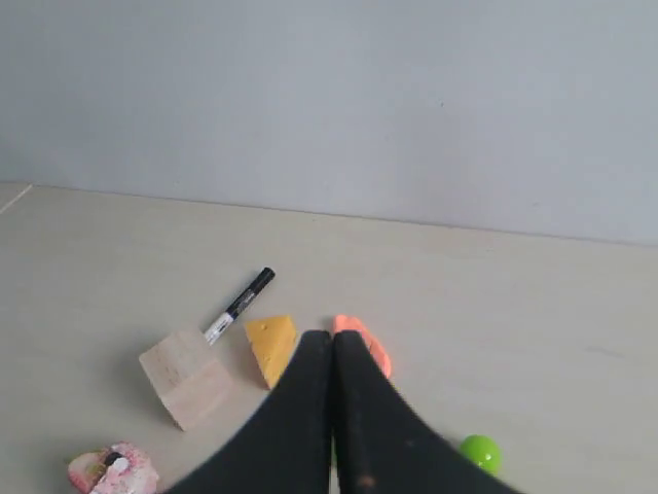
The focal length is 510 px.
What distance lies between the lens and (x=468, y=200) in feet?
1.96

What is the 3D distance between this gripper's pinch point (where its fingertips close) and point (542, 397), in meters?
0.40

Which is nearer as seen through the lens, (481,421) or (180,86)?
(481,421)

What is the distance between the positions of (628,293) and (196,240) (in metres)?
0.54

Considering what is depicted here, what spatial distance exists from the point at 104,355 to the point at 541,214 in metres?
0.53

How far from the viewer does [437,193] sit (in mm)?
611

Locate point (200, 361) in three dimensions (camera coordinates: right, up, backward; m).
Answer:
(-0.120, -0.129, -0.487)

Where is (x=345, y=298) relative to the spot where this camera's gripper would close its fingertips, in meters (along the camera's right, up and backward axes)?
(0.021, -0.050, -0.467)

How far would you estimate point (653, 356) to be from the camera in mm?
458

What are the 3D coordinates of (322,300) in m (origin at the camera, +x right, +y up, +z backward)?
(-0.005, -0.086, -0.593)

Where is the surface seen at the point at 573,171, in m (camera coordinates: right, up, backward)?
(0.251, 0.056, -0.521)

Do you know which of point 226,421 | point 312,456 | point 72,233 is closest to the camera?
point 312,456

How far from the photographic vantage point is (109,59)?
26.26 inches

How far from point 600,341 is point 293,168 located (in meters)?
0.40

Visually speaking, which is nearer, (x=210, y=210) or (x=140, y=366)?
(x=140, y=366)

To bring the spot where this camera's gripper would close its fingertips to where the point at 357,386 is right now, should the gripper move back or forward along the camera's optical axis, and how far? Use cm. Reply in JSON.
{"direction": "back", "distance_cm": 3.1}

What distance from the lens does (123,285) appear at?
2.269ft

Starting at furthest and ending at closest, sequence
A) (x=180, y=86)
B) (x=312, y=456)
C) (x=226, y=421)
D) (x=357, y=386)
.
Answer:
1. (x=180, y=86)
2. (x=226, y=421)
3. (x=357, y=386)
4. (x=312, y=456)

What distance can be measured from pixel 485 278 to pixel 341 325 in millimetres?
169

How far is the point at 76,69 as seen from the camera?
0.71 metres

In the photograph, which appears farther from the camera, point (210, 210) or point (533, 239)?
point (210, 210)

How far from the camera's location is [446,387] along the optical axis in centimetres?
47.8

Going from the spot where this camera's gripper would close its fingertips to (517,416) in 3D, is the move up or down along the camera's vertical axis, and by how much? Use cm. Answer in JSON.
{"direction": "down", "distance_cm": 13.1}

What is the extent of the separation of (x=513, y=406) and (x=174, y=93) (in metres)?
0.54

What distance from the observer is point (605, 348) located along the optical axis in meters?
0.47

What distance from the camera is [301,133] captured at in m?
0.62

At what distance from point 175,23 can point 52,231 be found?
438 millimetres
